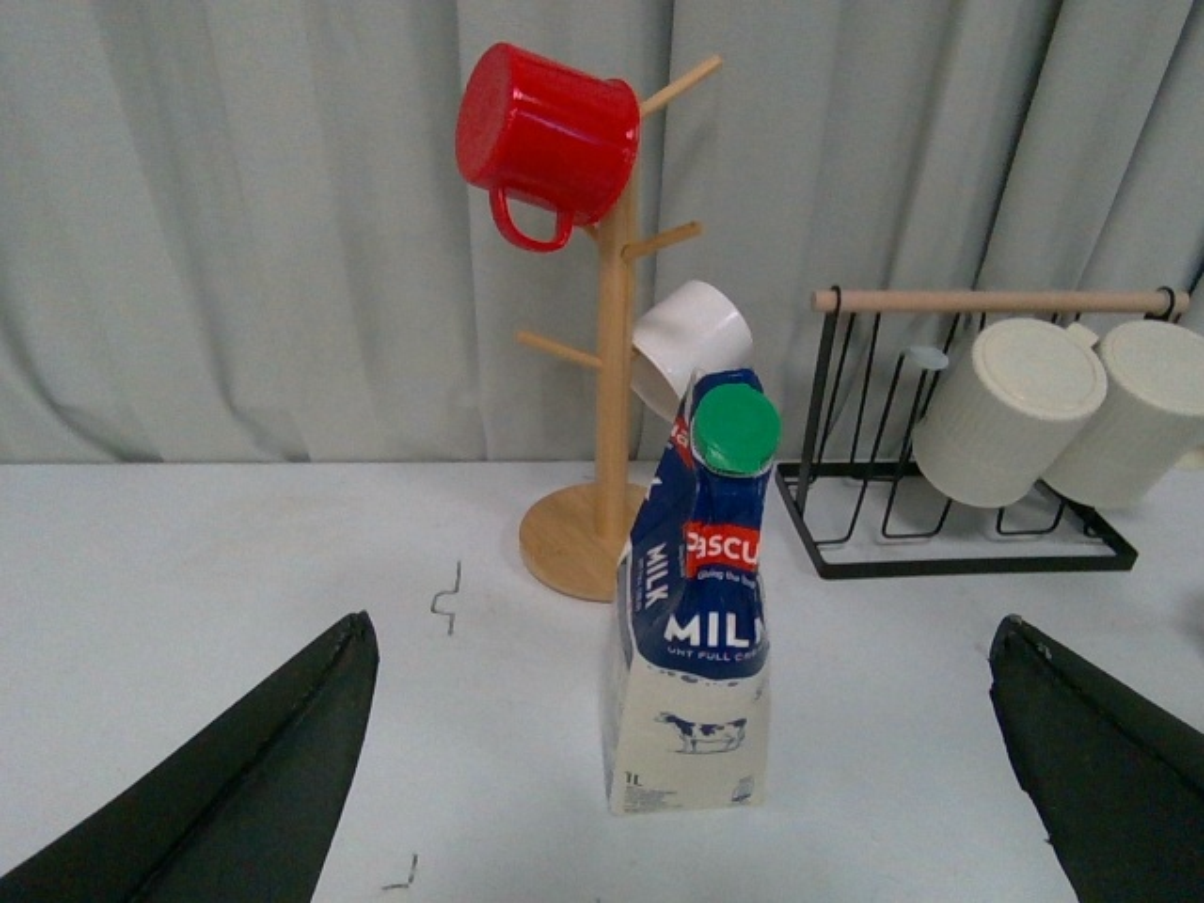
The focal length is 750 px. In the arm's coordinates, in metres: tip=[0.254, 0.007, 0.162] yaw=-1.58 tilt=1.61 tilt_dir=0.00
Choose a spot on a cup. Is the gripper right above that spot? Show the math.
Cup: pixel (546, 130)
Going straight down, the gripper lands: below the picture
Gap right in the picture ≈ -0.037 m
Gap up in the picture ≈ 0.297 m
Picture right, in the arm's axes = (cos(yaw), sin(yaw)) = (cos(-1.58), sin(-1.58)) = (-0.009, -1.000)
Picture up, in the arm's axes = (-sin(yaw), cos(yaw)) = (1.000, -0.009)
Move = gap right × picture right + gap up × picture up = -0.037 × (-0.009, -1.000) + 0.297 × (1.000, -0.009) = (0.297, 0.034) m
Target = tip + move = (0.254, 0.007) + (0.297, 0.034) = (0.551, 0.041) m
Distance to move = √(0.297² + 0.034²) = 0.299 m
Lined up (within 0.02 m)? 0.299 ≥ 0.02, so no
